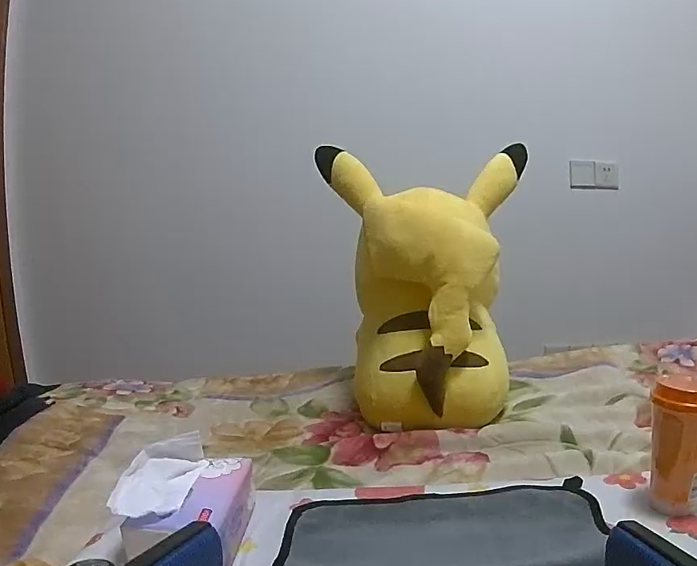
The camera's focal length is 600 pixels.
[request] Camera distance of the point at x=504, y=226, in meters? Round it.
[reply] 1.85 m
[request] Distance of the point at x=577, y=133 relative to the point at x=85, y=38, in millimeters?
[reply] 1679 mm
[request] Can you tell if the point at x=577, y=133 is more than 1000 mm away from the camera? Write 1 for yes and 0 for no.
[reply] 1
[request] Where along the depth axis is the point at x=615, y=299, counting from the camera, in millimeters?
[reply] 1863 mm
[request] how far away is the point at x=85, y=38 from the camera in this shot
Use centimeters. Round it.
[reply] 181 cm
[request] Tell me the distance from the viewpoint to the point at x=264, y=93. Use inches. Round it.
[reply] 72 in
